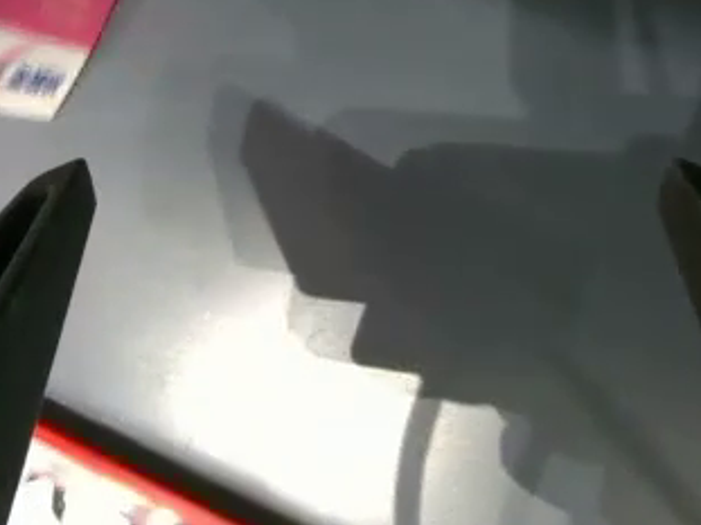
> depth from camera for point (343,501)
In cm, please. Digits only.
17.9
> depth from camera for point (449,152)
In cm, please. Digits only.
16.0
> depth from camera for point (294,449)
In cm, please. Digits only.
18.0
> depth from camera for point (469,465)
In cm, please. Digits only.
16.9
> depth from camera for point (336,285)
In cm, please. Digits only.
17.0
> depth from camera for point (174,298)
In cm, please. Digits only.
18.1
